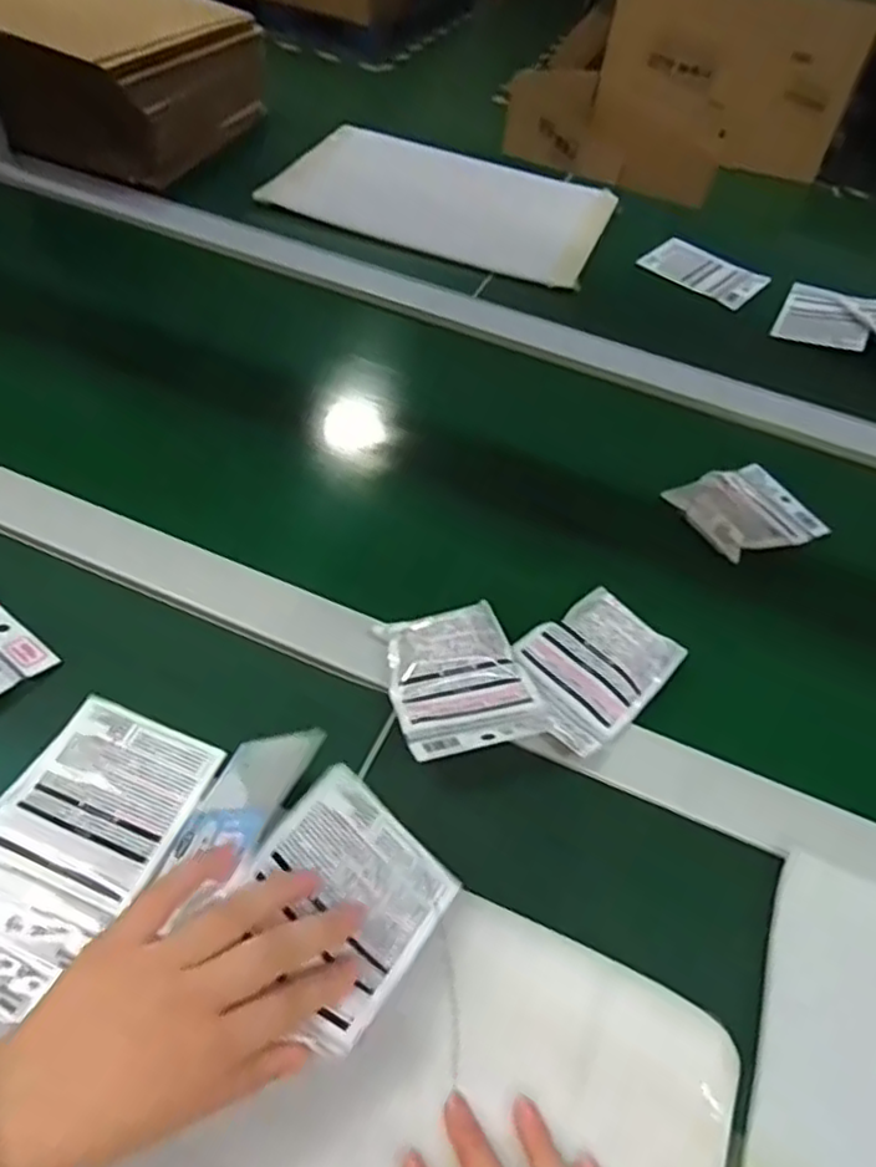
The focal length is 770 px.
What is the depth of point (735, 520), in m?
0.673
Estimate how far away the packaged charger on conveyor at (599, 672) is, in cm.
55.3
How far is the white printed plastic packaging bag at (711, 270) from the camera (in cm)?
95.7
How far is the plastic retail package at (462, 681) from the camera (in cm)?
52.4
